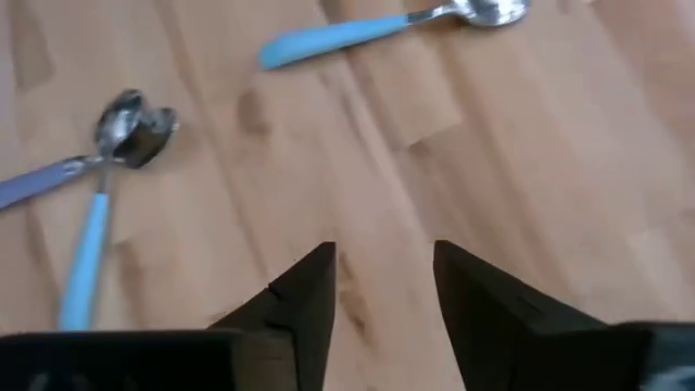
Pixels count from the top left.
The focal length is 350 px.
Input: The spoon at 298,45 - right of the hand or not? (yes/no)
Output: no
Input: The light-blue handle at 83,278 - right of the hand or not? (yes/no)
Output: no
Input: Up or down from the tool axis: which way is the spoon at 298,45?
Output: To aim directly at the spoon at 298,45, the end effector must shift, in its own frame, up.
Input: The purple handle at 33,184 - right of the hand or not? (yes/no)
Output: no
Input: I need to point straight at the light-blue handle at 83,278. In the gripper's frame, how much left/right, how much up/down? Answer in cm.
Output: Move the gripper 17.3 cm left and 6.3 cm down.
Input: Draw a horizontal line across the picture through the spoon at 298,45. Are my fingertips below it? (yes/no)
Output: Yes.
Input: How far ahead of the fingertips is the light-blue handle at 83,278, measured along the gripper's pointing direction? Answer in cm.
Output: Still 8.1 cm.
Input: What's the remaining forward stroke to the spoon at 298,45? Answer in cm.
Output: The spoon at 298,45 is 12.3 cm ahead.
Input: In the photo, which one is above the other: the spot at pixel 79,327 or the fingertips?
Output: The fingertips appear above the spot at pixel 79,327 in the photo.
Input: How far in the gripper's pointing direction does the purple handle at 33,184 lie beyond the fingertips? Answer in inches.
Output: Approx. 4.4 in.
